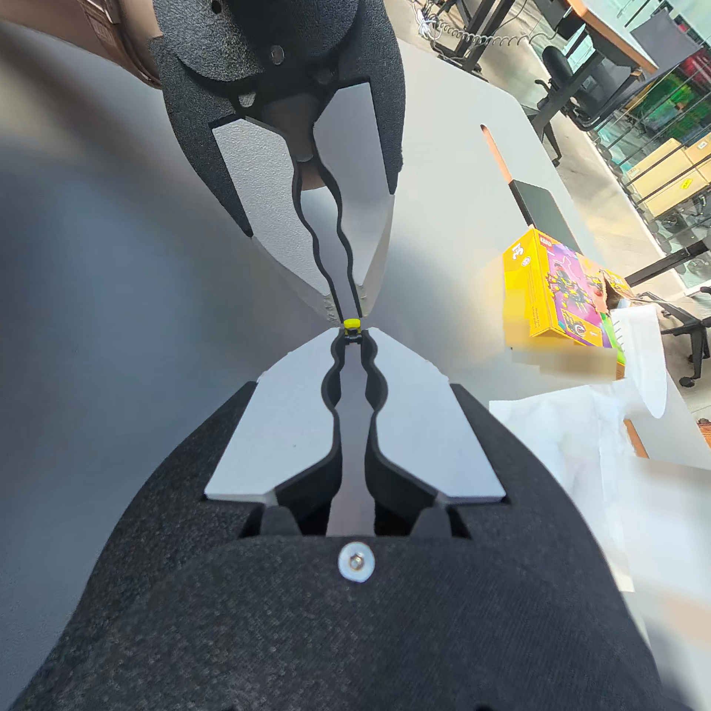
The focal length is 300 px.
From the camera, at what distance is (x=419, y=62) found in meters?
0.49

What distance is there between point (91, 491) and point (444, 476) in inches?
6.83

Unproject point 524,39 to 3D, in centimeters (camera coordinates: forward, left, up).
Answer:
(378.1, -214.3, 401.1)

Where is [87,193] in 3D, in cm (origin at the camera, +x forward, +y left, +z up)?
(19.9, 17.8, 10.8)

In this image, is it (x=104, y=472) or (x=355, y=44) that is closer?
(x=355, y=44)

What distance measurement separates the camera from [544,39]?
3.91 m

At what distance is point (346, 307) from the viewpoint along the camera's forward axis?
9.67 inches

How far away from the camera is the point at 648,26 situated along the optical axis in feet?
6.83

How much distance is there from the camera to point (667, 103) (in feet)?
9.61

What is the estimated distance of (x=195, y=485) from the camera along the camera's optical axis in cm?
6.4

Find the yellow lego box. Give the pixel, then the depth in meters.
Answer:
(554, 292), 0.298 meters

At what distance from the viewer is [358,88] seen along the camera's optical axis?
0.12 meters

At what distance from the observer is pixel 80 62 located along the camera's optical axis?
0.766 feet

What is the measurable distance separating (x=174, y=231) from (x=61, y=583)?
20.6 centimetres

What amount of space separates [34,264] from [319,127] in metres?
0.18

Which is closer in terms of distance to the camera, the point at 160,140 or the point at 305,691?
the point at 305,691

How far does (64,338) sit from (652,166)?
477.3cm

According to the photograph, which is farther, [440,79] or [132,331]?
[440,79]
